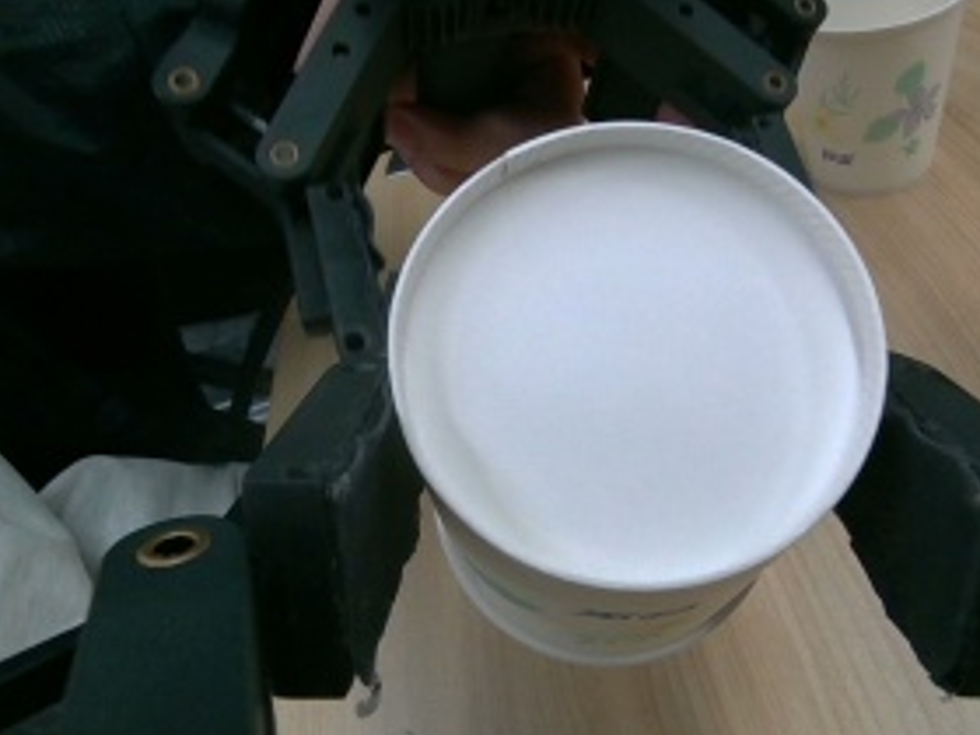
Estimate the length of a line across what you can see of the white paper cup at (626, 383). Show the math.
Real size ≈ 5.3 cm
Endpoints: (442, 205), (789, 541)
Apparent size = √((789 − 442)² + (541 − 205)²) = 483 px
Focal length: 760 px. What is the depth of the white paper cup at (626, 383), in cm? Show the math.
Depth = focal length × real size / apparent size = 760 × 5.3 / 483 = 8.3 cm
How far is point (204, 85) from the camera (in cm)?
13.7
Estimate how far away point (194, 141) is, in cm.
14.3
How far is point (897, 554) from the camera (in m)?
0.084
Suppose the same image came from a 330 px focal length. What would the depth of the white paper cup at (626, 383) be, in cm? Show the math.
Depth = focal length × real size / apparent size = 330 × 5.3 / 483 = 3.6 cm
